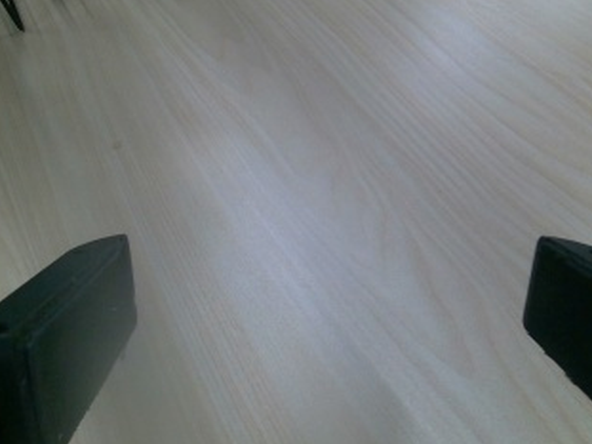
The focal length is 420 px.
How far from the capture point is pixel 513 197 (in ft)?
0.72

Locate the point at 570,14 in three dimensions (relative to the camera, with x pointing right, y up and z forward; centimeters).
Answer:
(19.3, 14.7, 29.3)

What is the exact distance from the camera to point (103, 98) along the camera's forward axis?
266 mm

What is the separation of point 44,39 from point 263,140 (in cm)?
19.6

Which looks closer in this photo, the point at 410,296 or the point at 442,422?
the point at 442,422

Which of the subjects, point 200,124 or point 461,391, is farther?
point 200,124

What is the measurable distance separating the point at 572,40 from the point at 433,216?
17.8cm

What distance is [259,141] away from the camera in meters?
0.24

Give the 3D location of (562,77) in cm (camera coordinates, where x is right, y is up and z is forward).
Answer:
(16.8, 9.2, 26.2)

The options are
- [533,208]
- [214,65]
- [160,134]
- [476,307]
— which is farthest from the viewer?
[214,65]

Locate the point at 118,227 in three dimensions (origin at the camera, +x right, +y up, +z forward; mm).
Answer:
(-93, -3, 217)

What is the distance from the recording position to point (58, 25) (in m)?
0.31

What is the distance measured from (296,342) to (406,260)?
0.07m

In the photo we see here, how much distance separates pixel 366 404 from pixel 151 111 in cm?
20.8

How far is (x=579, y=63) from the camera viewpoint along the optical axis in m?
0.27

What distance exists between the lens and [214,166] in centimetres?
23.5

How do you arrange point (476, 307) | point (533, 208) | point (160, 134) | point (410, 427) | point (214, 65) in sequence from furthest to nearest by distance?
point (214, 65), point (160, 134), point (533, 208), point (476, 307), point (410, 427)

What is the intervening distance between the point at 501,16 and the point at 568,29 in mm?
44

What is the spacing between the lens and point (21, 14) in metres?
0.32

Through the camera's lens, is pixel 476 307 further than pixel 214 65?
No

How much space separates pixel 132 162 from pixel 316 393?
0.16m

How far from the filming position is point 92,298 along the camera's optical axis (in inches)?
2.88

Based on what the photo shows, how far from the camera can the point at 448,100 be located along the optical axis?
0.836 feet
